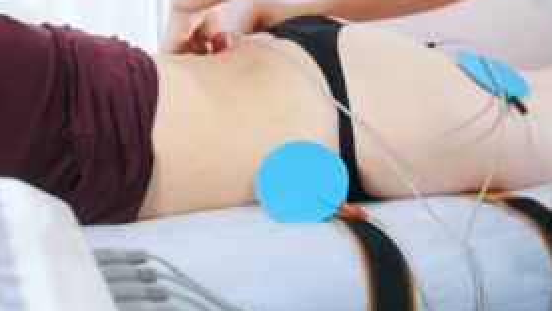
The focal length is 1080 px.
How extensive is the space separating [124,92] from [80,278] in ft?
2.29

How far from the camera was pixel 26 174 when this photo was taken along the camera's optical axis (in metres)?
1.26

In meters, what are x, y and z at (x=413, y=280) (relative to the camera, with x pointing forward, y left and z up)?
(1.10, -0.14, -0.13)

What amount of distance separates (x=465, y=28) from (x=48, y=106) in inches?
48.0

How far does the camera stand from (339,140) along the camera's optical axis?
137cm

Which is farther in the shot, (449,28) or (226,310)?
(449,28)

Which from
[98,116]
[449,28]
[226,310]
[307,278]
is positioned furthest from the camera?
[449,28]

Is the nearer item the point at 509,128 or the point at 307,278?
the point at 307,278

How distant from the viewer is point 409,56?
4.86ft

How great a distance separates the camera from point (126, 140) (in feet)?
4.23

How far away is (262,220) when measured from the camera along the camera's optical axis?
1258 millimetres

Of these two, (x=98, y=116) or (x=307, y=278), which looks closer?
(x=307, y=278)

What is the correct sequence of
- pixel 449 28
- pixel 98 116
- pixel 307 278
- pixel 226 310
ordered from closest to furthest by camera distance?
pixel 226 310
pixel 307 278
pixel 98 116
pixel 449 28

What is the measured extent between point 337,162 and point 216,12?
347 mm

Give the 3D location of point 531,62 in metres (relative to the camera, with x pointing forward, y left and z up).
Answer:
(2.32, -0.55, 0.20)

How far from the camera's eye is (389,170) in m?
1.40

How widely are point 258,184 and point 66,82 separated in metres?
0.26

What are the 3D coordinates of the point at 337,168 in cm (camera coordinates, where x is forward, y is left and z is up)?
(126, -7, -1)

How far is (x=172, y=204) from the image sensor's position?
4.42ft

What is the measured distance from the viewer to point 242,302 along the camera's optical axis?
1.03 m

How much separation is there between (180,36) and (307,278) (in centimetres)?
49

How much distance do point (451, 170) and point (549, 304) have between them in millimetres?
301

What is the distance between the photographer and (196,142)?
4.37 feet
